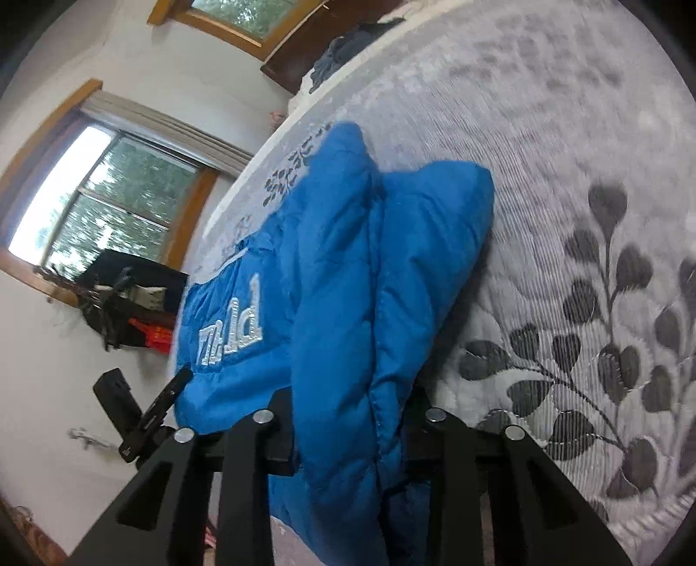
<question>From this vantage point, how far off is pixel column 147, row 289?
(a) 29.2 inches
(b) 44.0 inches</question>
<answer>b</answer>
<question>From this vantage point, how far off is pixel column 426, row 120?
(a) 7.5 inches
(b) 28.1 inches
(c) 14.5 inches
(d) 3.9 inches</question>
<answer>a</answer>
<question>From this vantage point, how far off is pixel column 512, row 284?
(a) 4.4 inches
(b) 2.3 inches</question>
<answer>a</answer>
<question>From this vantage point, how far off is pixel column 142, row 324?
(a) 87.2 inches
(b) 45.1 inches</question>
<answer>b</answer>
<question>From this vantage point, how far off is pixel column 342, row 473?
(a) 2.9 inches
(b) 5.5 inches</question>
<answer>a</answer>
